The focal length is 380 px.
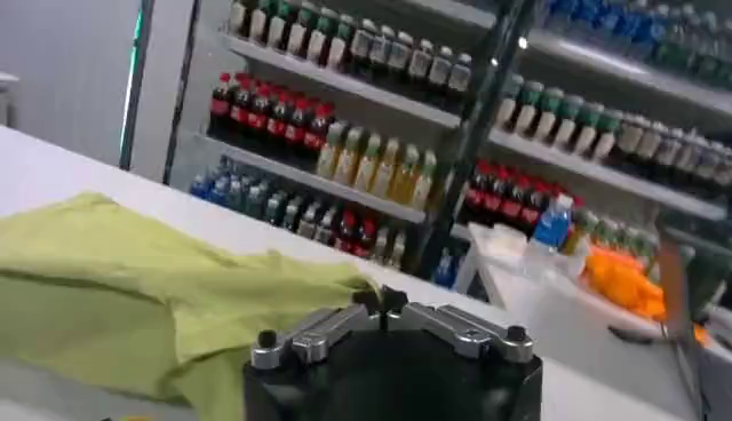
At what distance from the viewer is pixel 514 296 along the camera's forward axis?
0.745 metres

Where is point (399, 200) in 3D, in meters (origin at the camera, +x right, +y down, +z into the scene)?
(0.105, -0.061, 1.374)

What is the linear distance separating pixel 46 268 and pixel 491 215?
1.264 meters

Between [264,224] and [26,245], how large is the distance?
32.2 centimetres

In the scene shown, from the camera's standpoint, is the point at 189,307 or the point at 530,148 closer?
the point at 189,307

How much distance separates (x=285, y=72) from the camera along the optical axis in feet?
5.148

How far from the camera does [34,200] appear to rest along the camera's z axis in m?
0.495

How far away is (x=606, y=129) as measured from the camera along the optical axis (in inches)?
50.72

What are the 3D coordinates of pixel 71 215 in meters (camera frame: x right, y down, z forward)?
(-0.379, -0.003, 0.474)

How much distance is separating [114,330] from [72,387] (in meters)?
0.062

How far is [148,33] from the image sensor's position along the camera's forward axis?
1.865m

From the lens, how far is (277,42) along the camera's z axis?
1.299 m

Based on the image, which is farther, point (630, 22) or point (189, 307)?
point (630, 22)

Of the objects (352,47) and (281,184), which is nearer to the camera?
(352,47)

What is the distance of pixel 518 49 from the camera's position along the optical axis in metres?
1.106

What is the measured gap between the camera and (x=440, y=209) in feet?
4.105

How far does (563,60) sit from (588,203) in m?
0.635
